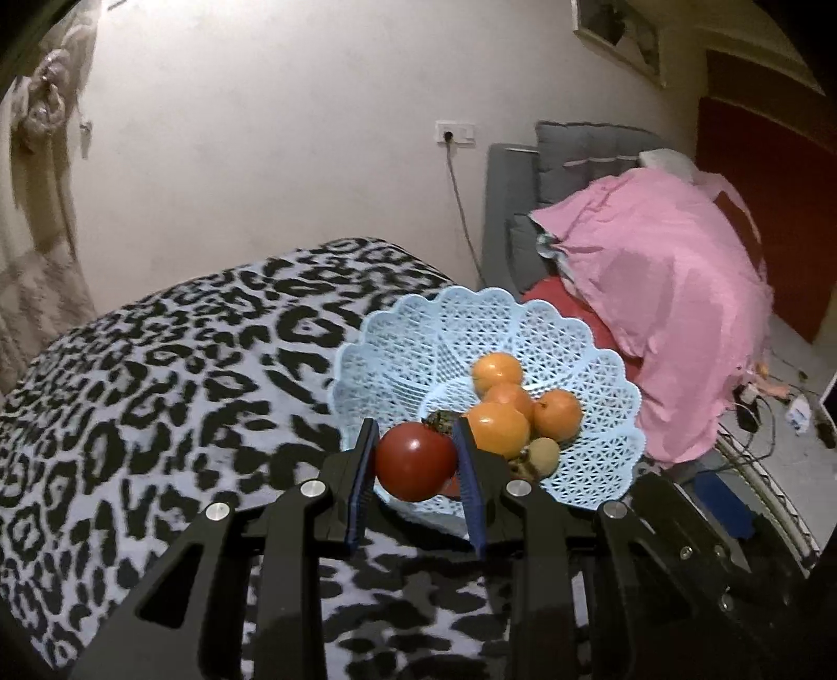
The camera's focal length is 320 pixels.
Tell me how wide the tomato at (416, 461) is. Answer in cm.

2.7 centimeters

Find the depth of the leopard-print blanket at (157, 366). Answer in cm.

26.4 centimeters

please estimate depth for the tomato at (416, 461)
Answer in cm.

10.0 centimeters

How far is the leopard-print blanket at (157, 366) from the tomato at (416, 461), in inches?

12.7 inches

